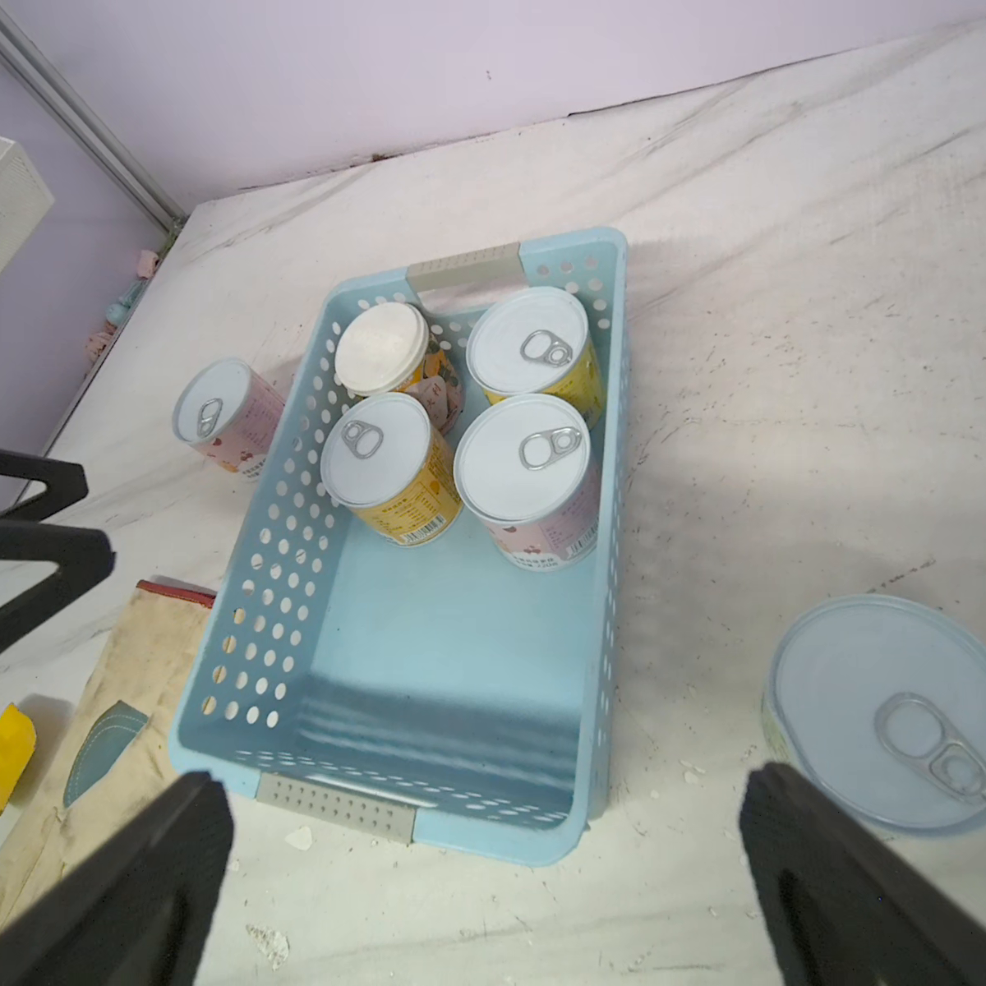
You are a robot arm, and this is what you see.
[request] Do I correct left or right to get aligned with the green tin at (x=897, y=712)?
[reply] right
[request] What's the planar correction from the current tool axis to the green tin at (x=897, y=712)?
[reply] right 14.5 cm, down 6.6 cm
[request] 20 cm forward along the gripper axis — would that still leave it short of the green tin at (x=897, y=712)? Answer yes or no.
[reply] no
